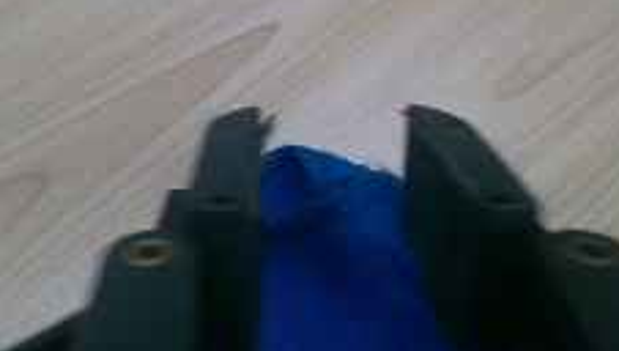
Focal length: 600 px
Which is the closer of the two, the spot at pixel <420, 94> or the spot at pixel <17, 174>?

The spot at pixel <17, 174>.

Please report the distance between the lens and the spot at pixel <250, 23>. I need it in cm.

About 16.2 centimetres.

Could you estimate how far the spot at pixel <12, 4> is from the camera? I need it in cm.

About 15.4 centimetres.

